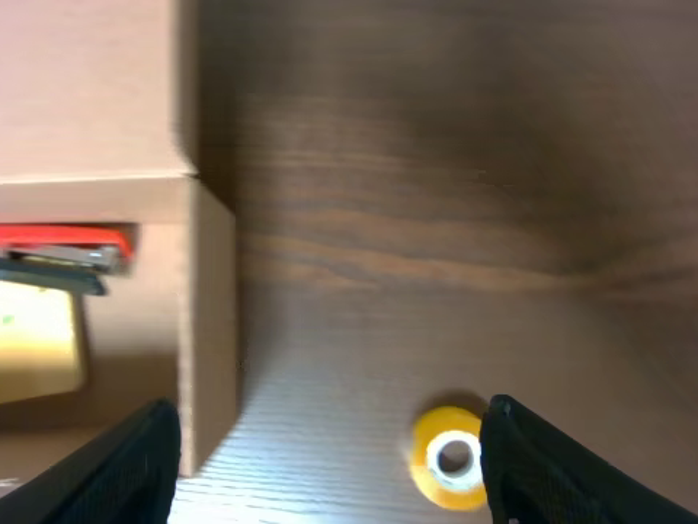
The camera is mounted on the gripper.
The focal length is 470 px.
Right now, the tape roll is 0.21 metres from the gripper tips.
